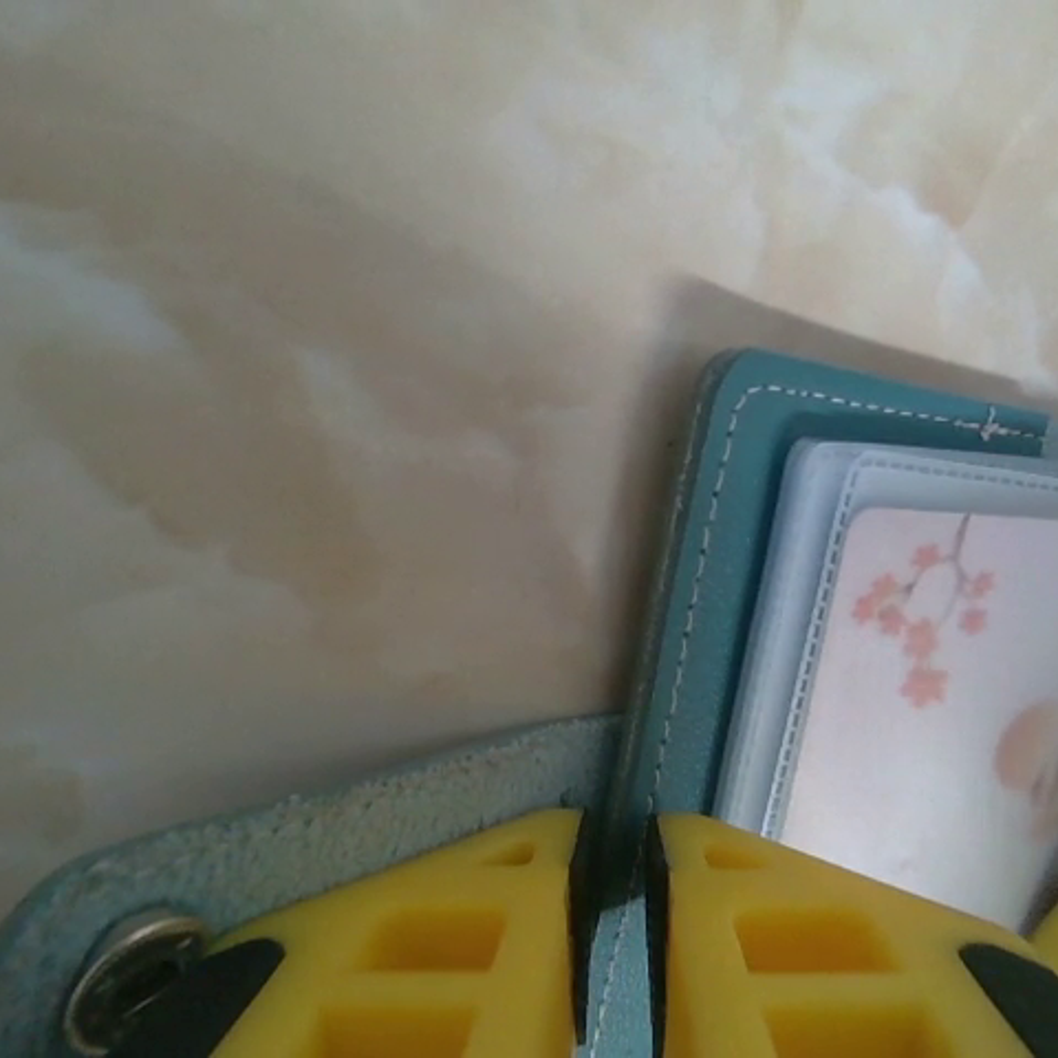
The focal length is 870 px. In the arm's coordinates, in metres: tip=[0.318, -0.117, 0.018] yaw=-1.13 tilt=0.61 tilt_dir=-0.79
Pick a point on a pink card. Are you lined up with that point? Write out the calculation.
Pink card: at (990, 655)
Going straight down, the gripper lands at: (623, 852)
Gap right in the picture: about 0.047 m
Gap up in the picture: about 0.017 m
Picture right, in the arm's axes = (cos(yaw), sin(yaw)) = (cos(-1.13), sin(-1.13)) = (0.427, -0.904)
Picture up, in the arm's axes = (-sin(yaw), cos(yaw)) = (0.904, 0.427)
Move = gap right * picture right + gap up * picture up = 0.047 * (0.427, -0.904) + 0.017 * (0.904, 0.427) = (0.035, -0.035) m
New position = tip + move = (0.318, -0.117) + (0.035, -0.035) = (0.353, -0.152) m
Length of the move = sqrt(0.035^2 + (-0.035)^2) = 0.049 m
Lined up (within 0.02 m)? 0.049 >= 0.02, so no
